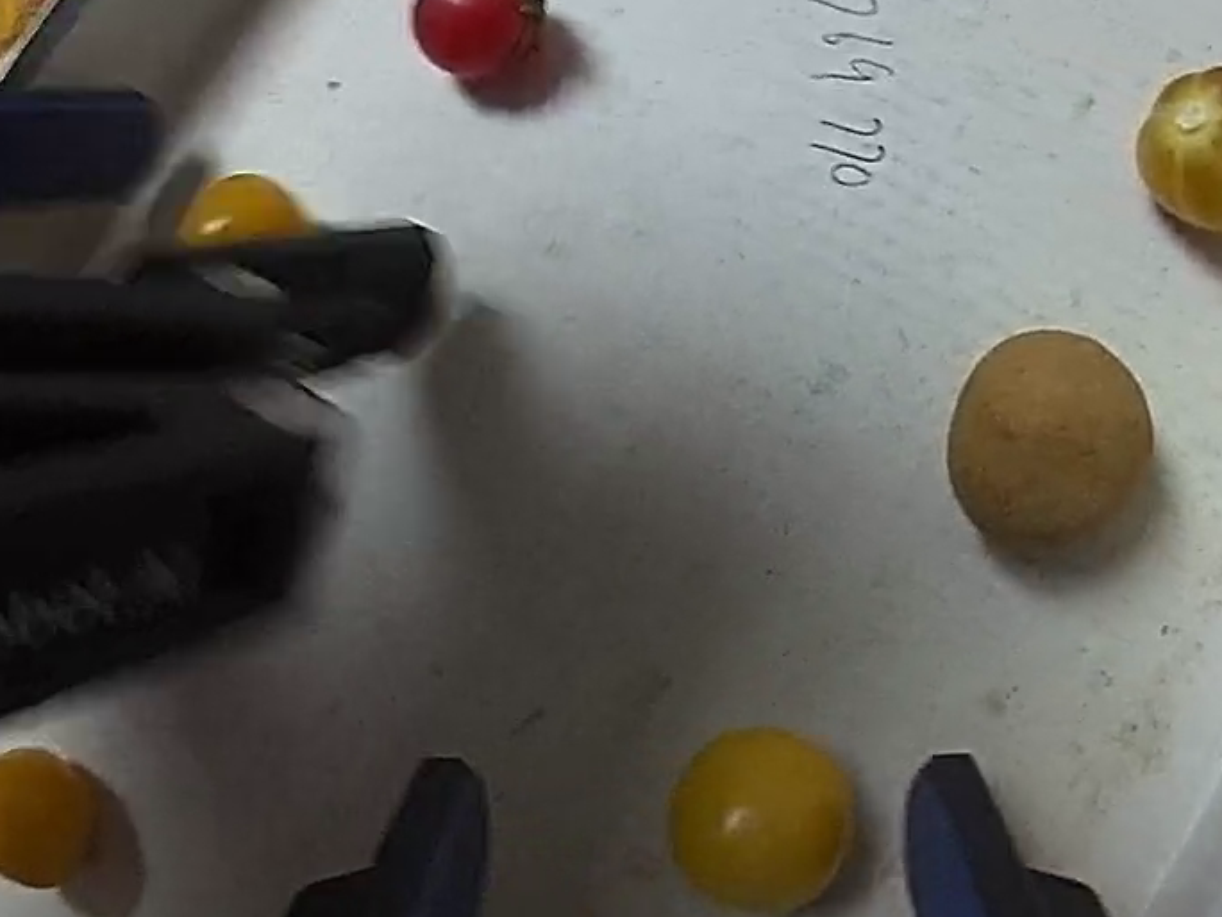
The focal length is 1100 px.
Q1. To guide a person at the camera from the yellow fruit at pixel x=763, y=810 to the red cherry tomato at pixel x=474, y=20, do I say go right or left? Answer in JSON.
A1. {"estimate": "left"}

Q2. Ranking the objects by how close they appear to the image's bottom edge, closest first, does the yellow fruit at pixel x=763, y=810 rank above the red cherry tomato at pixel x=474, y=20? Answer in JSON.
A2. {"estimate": "yes"}

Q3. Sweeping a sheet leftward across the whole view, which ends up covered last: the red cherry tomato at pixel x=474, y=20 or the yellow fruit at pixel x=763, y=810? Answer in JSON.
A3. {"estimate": "the red cherry tomato"}

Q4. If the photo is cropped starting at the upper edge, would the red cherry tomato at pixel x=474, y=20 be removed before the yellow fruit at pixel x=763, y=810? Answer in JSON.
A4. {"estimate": "yes"}

